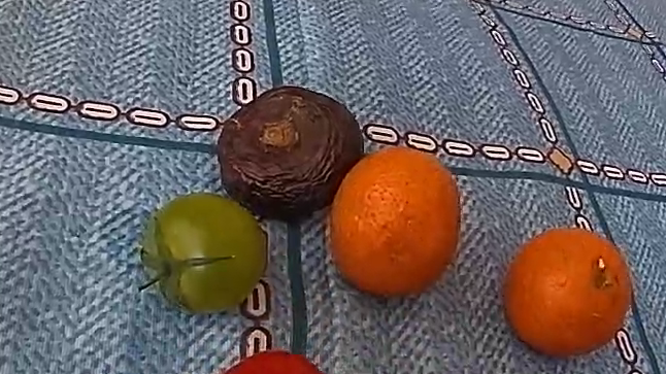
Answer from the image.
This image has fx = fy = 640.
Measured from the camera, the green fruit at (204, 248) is 14.5 cm away.
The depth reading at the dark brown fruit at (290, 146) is 17.5 cm.
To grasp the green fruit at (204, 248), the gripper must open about 3.0 cm.
